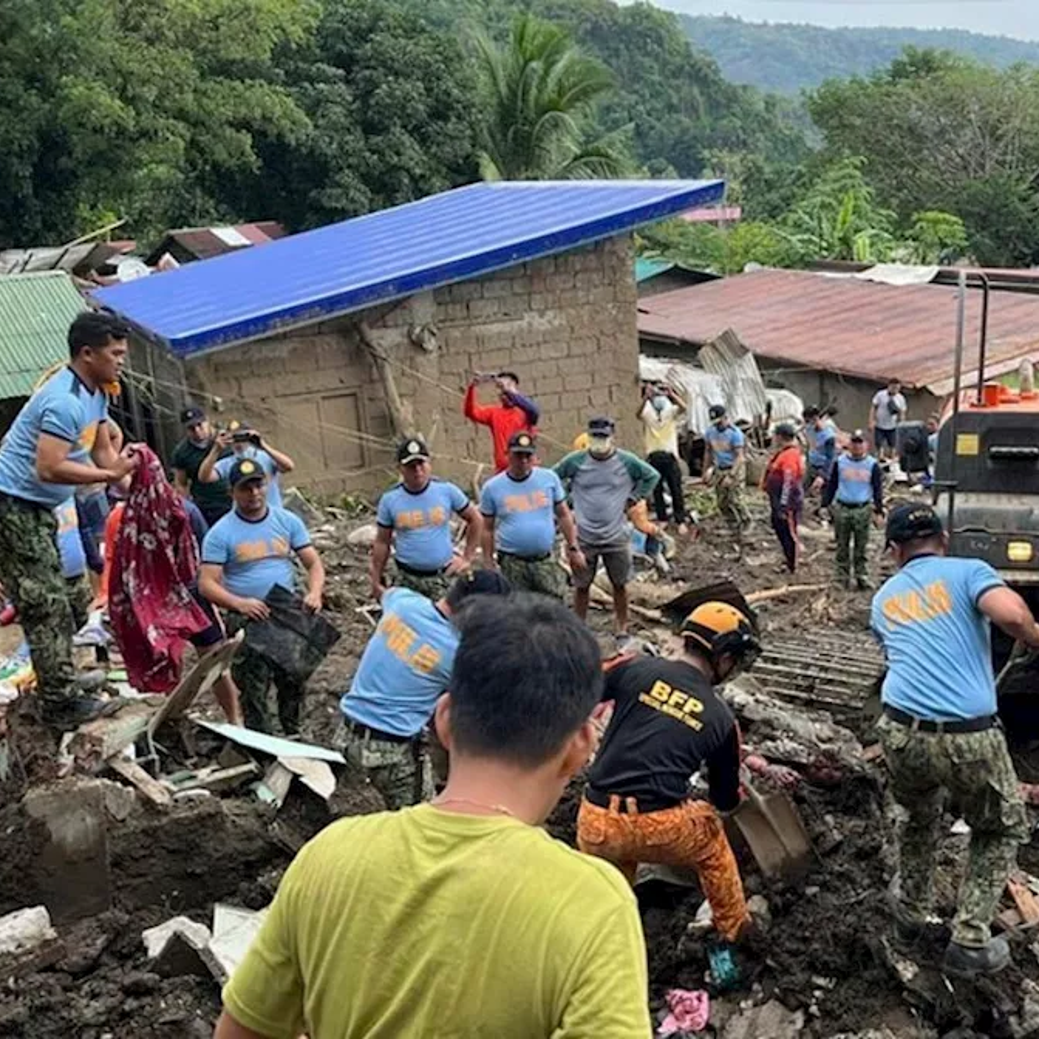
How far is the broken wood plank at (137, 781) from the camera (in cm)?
553.1
